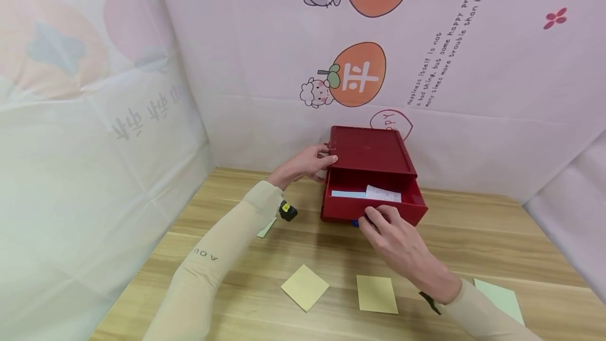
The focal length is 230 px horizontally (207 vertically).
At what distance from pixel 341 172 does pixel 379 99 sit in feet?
0.787

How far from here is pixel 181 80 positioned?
57.7cm

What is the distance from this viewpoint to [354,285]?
49.5cm

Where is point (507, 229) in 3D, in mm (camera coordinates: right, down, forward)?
(571, 179, 611)

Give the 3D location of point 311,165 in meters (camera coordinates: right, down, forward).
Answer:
(0.027, -0.009, 0.436)

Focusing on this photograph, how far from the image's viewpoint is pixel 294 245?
1.879ft

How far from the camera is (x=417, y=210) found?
412mm

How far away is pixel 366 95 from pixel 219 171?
1.800 ft

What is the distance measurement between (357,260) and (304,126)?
0.412 m

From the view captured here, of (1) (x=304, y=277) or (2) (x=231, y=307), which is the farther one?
(1) (x=304, y=277)

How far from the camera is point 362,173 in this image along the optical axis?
488 millimetres

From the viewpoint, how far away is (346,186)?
509 millimetres

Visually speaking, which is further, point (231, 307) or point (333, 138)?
point (333, 138)

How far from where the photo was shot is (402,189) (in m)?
0.503

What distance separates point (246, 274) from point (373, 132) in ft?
1.655

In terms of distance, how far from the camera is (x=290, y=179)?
42.8 centimetres

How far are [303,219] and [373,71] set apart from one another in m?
0.448

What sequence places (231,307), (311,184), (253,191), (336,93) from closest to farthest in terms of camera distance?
(253,191) → (231,307) → (336,93) → (311,184)

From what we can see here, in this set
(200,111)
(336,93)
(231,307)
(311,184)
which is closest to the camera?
(231,307)

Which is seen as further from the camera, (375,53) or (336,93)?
(336,93)

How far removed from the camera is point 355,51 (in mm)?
486

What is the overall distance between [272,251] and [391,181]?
1.110 feet

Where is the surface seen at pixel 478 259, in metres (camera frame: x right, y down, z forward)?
(0.431, 0.238, 0.536)
